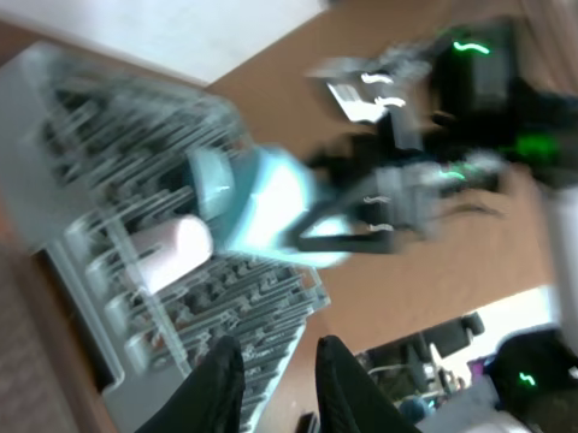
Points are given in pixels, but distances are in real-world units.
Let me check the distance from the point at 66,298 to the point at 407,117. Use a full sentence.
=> The direct distance between the point at 66,298 and the point at 407,117 works out to 34.4cm.
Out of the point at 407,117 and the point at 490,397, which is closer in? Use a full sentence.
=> From the camera's viewpoint, the closer of the point at 407,117 and the point at 490,397 is the point at 407,117.
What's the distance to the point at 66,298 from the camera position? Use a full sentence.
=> The depth of the point at 66,298 is 36.7cm.
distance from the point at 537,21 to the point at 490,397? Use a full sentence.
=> distance from the point at 537,21 to the point at 490,397 is roughly 82.2cm
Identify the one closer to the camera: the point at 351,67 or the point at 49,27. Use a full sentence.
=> The nearer to the camera, of the point at 351,67 and the point at 49,27, is the point at 351,67.
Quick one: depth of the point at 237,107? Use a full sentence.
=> The estimated depth of the point at 237,107 from the camera is 100.4cm.
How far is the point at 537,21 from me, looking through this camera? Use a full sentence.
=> The point at 537,21 sits 84.8cm from the camera.
